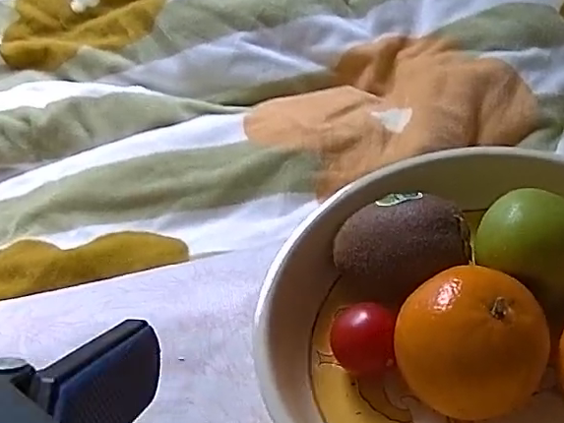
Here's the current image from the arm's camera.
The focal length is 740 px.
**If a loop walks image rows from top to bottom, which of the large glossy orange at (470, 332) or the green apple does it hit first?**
The green apple

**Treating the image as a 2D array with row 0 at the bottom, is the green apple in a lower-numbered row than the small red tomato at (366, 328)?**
No

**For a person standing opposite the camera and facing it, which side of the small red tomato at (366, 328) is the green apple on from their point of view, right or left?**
Left

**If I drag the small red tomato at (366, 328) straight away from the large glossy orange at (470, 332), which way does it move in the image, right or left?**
Left

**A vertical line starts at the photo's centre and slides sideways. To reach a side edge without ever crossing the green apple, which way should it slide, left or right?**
Left

